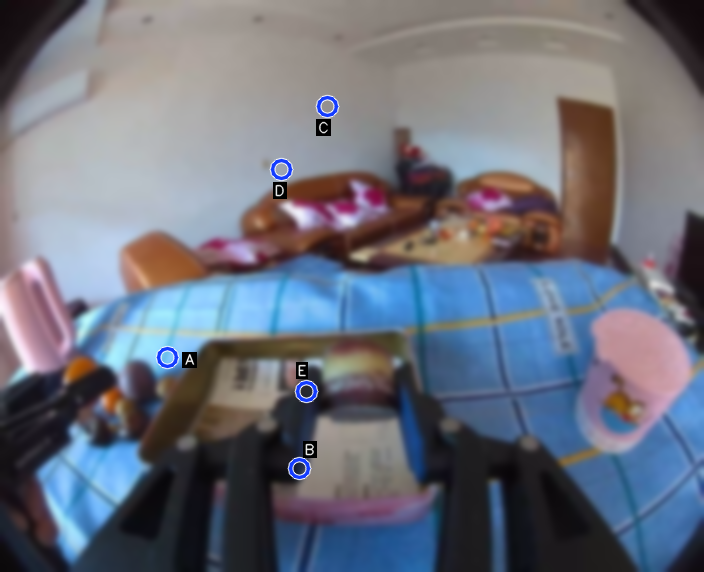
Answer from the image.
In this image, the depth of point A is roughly 28.1 cm.
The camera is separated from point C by 267.2 cm.
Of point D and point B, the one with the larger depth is point D.
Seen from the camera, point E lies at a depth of 9.6 cm.
